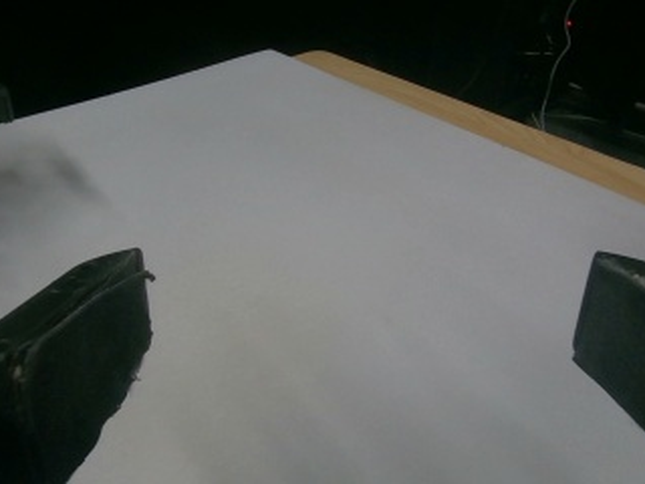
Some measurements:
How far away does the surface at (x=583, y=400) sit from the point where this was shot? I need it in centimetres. 23.5
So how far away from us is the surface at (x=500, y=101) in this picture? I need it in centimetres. 171.1
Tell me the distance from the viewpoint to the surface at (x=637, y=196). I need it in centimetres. 40.4
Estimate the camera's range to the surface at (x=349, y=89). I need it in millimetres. 548
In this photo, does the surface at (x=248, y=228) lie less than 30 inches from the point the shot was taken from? Yes
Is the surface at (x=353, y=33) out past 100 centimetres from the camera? Yes
